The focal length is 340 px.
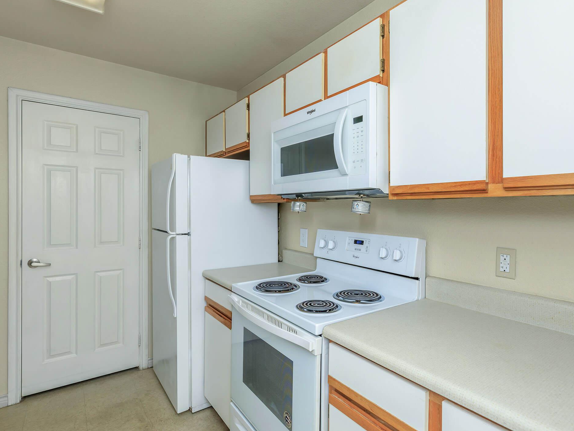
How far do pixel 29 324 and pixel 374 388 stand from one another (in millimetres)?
2581

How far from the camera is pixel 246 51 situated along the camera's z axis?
100 inches

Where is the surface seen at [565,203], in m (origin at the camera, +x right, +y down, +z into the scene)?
(0.97, -0.04, 1.11)

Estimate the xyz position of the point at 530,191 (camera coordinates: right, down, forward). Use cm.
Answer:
(71, -7, 94)

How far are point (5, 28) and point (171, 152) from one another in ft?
4.14

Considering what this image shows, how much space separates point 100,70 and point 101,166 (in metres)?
0.74

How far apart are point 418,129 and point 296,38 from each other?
148cm

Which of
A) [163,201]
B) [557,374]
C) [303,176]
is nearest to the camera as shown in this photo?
[557,374]

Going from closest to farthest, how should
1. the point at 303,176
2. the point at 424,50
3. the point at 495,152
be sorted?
the point at 495,152, the point at 424,50, the point at 303,176

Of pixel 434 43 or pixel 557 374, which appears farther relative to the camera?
pixel 434 43

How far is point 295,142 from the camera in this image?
70.9 inches

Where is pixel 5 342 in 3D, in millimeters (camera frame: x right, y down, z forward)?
(-1889, 860, 2497)

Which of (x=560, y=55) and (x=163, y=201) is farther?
(x=163, y=201)

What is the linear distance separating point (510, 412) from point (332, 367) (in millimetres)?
613

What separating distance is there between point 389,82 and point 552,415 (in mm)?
1188

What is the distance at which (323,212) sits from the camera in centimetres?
231

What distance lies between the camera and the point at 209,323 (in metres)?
2.24

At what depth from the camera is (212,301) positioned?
220 cm

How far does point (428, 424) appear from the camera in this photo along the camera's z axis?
0.89 meters

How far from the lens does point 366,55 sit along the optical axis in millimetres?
1442

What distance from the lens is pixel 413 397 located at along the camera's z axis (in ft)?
3.00

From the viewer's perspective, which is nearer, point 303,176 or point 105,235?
point 303,176

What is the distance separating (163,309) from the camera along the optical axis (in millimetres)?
2514
